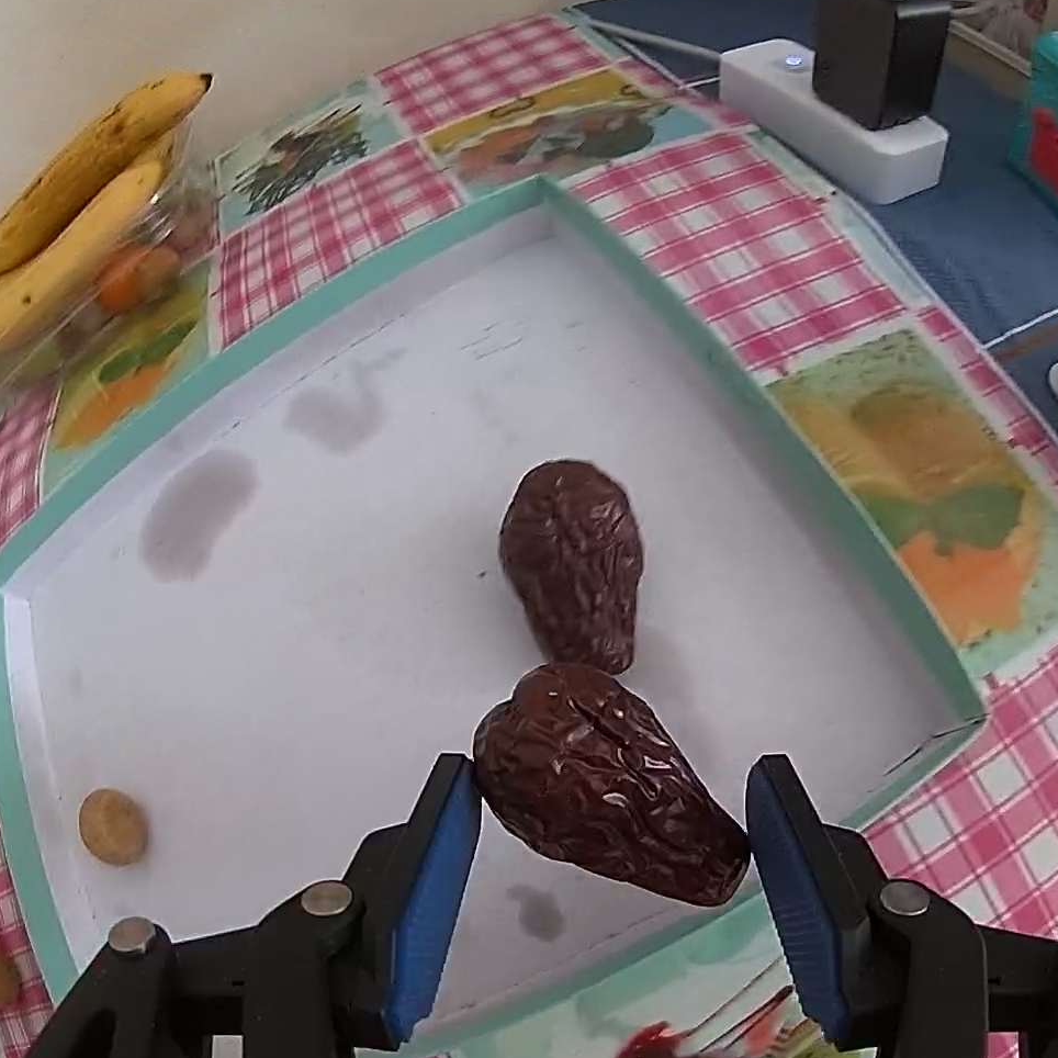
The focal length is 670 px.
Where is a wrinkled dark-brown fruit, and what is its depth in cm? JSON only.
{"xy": [583, 773], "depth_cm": 10.3}
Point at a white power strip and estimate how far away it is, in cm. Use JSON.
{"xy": [765, 79], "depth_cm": 23.7}
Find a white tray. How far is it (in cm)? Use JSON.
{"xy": [254, 619], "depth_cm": 20.0}
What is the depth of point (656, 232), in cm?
23.1
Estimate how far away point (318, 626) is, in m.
0.20
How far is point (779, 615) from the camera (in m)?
0.18
